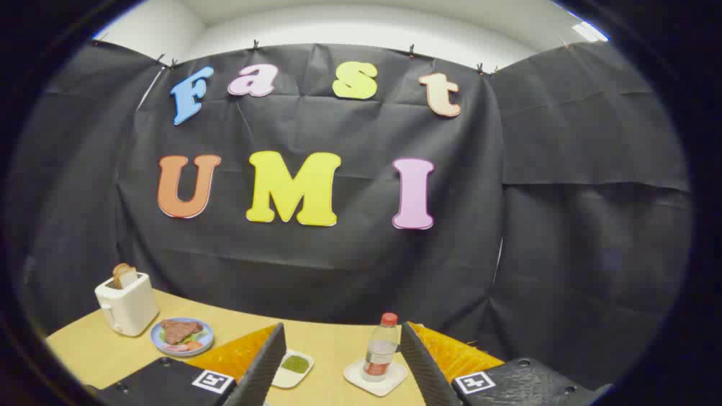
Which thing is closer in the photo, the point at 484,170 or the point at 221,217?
the point at 221,217

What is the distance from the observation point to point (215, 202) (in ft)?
2.502

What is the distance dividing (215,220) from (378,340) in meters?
0.743

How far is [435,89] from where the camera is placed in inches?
35.76

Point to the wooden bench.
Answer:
[331,399]

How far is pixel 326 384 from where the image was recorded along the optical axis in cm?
35.6

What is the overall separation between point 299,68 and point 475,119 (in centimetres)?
83.0

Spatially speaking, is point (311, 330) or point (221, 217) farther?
point (221, 217)

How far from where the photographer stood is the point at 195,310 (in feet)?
1.829

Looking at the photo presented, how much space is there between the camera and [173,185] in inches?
28.44

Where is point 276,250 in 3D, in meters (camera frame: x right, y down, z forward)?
(-0.312, 0.197, 0.794)

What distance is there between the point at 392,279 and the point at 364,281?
0.368 feet

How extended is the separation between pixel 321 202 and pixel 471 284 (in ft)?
2.371

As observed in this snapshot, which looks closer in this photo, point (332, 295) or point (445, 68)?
point (332, 295)

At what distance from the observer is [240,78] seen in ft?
2.626

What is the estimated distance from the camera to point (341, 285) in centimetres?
82.2

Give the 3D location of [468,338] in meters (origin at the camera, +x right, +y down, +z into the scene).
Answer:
(0.507, 0.696, 0.801)

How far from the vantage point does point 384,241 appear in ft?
2.777
